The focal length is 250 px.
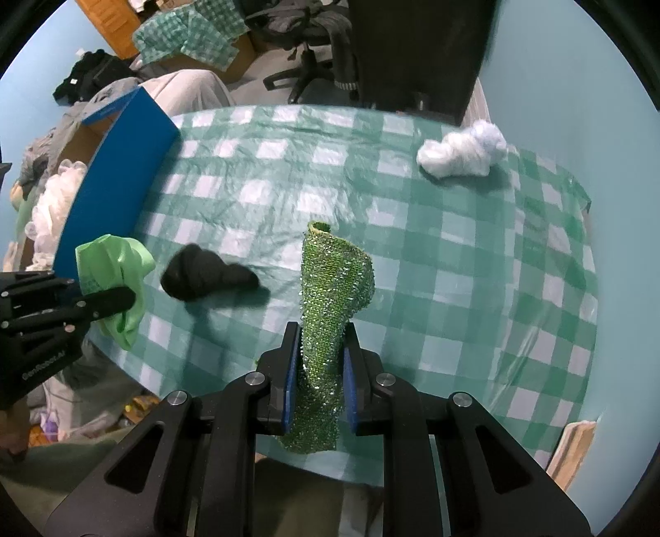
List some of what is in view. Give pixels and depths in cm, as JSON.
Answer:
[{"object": "glittery green scouring cloth", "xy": [334, 289], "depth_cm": 10.4}, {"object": "green-and-white checked tablecloth", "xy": [454, 256], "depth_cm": 20.5}, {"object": "black office chair", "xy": [305, 62], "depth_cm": 106.3}]

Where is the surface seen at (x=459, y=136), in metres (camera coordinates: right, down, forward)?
(0.132, -0.124, 0.190)

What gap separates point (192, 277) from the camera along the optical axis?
0.20m

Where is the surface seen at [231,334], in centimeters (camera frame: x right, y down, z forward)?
(-8.2, 6.1, 22.1)

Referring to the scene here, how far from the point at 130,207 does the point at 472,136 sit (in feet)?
1.34

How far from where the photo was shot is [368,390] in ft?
0.24

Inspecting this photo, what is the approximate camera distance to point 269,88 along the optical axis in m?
1.27

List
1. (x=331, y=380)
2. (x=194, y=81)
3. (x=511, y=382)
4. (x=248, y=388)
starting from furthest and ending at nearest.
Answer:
(x=194, y=81) → (x=511, y=382) → (x=331, y=380) → (x=248, y=388)

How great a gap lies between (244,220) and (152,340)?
171 millimetres

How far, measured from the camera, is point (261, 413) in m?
0.07

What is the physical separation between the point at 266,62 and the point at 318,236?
6.613 feet

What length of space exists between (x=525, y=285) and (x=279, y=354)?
233 millimetres

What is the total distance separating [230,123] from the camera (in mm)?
293

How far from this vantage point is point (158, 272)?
9.95 inches

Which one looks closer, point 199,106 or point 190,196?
point 190,196

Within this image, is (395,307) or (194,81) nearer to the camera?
(395,307)

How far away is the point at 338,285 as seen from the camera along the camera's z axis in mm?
105

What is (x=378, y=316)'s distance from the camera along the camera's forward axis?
20.5 centimetres
